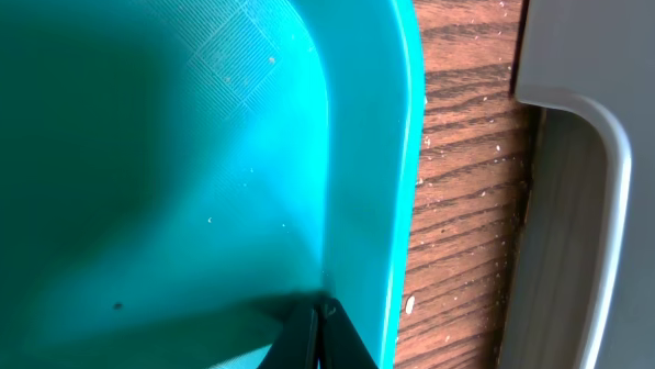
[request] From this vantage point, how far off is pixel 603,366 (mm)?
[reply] 108 millimeters
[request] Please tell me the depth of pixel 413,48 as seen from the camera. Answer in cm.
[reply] 7.8 centimeters
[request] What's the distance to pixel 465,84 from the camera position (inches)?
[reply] 4.2 inches
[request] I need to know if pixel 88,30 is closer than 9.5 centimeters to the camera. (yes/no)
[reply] Yes
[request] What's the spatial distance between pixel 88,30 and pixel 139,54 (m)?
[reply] 0.009 meters
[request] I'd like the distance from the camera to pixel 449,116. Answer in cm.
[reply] 10.8 centimeters
